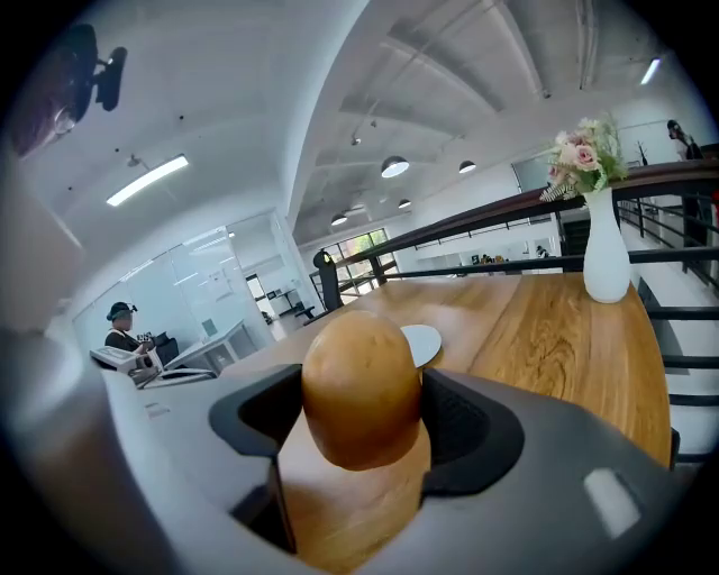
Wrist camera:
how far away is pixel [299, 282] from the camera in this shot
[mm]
approx. 3173 millimetres
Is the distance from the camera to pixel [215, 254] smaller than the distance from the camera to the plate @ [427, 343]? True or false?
false
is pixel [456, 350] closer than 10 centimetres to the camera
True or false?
false
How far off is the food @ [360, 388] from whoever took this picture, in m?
approx. 0.07 metres
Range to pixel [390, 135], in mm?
approx. 3337 millimetres
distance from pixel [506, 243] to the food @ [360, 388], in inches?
approx. 254 inches
